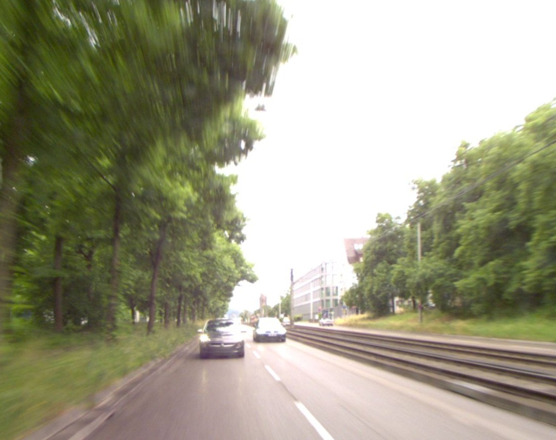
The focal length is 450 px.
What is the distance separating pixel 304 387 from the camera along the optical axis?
32.2 ft

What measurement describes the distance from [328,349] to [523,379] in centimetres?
918

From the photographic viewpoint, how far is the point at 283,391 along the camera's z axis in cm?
927

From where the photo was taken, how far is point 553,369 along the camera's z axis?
41.6 ft

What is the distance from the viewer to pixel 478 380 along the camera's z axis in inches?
440

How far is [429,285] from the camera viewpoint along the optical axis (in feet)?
164

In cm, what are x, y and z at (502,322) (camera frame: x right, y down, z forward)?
(1600, 755, 3408)

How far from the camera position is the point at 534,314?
33.3 meters

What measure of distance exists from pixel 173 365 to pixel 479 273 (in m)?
28.2

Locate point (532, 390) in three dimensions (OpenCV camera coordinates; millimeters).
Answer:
(5298, 3603, 9696)

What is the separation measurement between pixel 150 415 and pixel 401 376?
656 centimetres

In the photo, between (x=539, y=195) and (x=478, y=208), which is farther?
(x=478, y=208)

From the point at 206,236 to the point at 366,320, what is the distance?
159ft

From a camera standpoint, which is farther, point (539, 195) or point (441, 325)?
point (441, 325)

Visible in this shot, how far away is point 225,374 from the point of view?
12.1 m

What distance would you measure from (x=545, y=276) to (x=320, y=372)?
23933mm

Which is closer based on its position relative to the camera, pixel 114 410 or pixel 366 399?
pixel 114 410

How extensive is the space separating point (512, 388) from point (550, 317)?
78.8 ft

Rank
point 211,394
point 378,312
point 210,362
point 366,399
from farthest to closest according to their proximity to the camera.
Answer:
point 378,312
point 210,362
point 211,394
point 366,399

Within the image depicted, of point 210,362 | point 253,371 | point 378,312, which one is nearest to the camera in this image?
point 253,371

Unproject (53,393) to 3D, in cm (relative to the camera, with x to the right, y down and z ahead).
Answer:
(-356, 267, 640)

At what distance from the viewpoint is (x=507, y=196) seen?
38.1 meters

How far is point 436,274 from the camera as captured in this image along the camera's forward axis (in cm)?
4205
